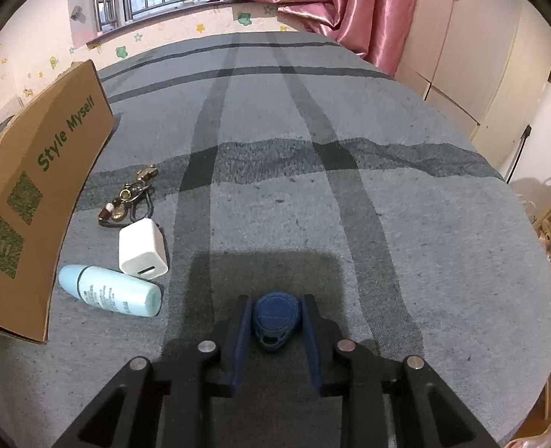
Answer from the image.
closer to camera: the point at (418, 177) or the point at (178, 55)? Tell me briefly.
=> the point at (418, 177)
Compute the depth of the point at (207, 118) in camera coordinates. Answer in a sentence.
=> The camera is 24.3 cm from the point at (207, 118).
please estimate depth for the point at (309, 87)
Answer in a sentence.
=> The camera is 30.7 cm from the point at (309, 87).
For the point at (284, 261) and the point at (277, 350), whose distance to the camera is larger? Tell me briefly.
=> The point at (284, 261), I'd say.
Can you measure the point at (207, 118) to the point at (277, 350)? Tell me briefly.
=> Best guess: 24.6 cm.
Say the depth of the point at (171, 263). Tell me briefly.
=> 13.5 cm, roughly.
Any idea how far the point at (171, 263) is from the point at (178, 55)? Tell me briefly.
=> Straight line: 68.1 cm.
